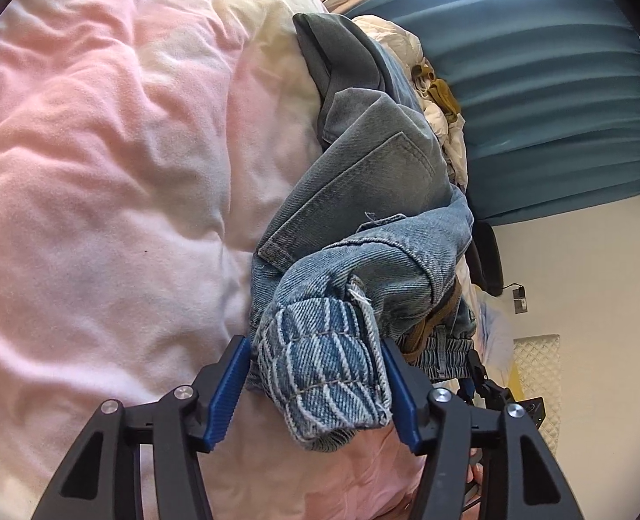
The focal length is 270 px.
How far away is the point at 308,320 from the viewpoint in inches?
3.91

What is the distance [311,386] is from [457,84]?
1574mm

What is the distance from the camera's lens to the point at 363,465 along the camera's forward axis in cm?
21.5

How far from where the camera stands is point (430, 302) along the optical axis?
13.3 centimetres

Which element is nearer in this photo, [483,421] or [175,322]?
[483,421]

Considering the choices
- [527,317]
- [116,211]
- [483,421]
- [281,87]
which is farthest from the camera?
[527,317]

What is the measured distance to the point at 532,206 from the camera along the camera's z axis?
4.935 feet

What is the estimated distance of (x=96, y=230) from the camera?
0.271 ft

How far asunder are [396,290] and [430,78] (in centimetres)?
115.3

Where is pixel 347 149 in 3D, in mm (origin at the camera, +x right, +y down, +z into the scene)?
(20, -76, 174)

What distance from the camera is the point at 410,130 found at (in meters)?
0.185

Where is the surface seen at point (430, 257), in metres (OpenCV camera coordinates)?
(0.057, -0.002, 0.132)

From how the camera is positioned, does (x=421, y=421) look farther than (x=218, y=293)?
No

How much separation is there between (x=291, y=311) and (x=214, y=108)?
0.132 metres

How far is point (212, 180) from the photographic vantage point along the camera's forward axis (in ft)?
0.462

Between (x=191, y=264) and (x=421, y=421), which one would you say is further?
(x=191, y=264)

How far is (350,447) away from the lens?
202mm

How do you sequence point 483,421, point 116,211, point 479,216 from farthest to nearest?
point 479,216 → point 116,211 → point 483,421

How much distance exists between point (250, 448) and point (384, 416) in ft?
0.333

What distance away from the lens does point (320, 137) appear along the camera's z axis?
241 mm

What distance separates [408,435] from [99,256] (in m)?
0.133

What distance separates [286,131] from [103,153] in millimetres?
158

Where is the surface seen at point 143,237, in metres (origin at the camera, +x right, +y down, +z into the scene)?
(-0.081, -0.011, 0.103)
